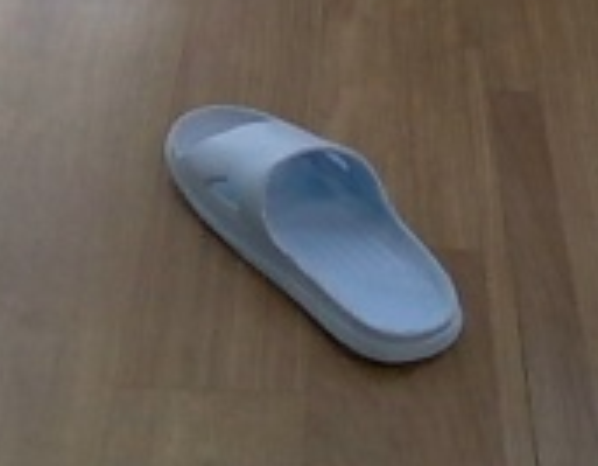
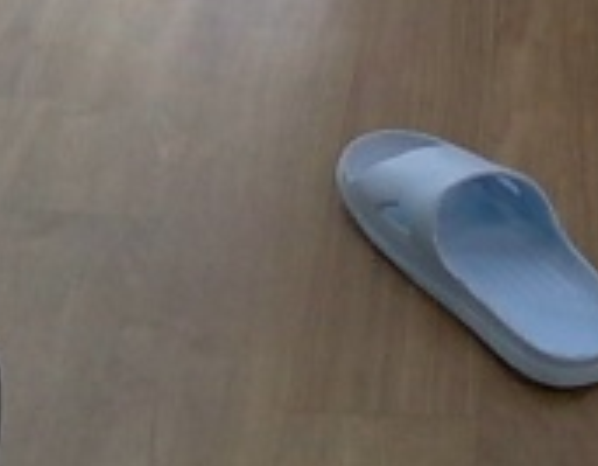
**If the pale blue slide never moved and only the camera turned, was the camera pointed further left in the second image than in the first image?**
yes

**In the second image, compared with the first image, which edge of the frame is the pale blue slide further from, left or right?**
left

